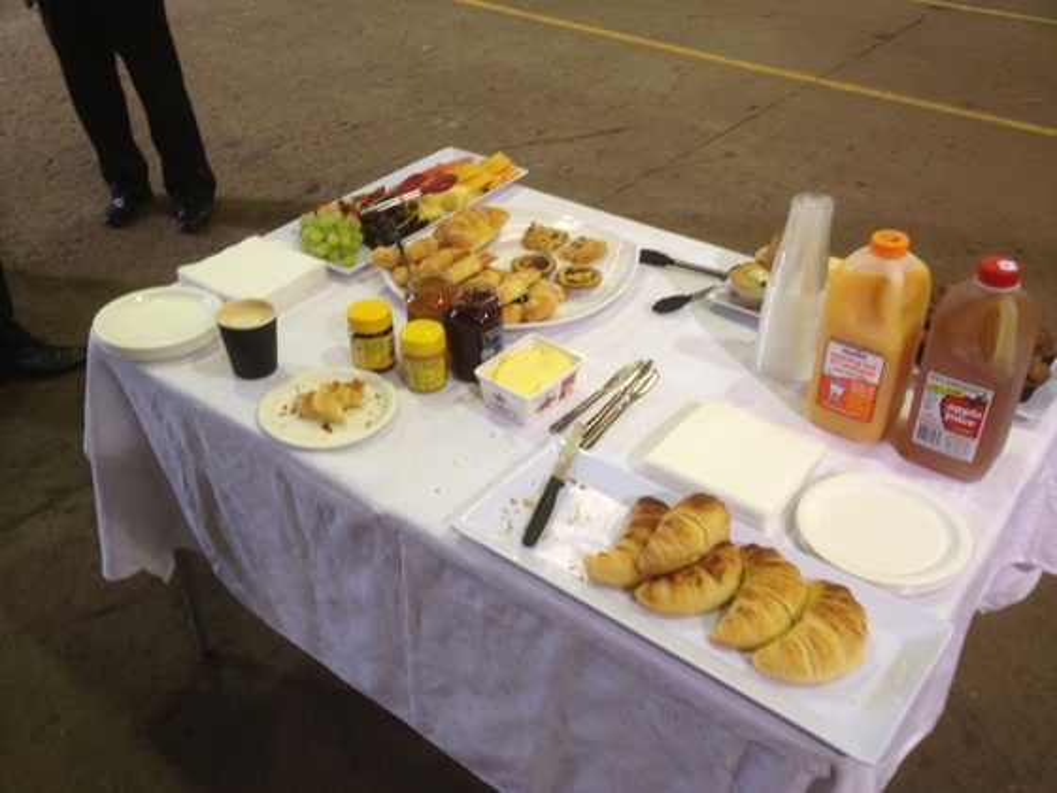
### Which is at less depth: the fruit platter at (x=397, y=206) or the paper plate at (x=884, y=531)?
The paper plate.

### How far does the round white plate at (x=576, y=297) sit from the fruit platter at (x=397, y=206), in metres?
0.32 meters.

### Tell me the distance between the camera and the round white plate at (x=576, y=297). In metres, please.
1.87 meters.

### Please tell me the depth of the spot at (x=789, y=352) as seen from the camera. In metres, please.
1.67 meters.

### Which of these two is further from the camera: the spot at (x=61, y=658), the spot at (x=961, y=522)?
The spot at (x=61, y=658).

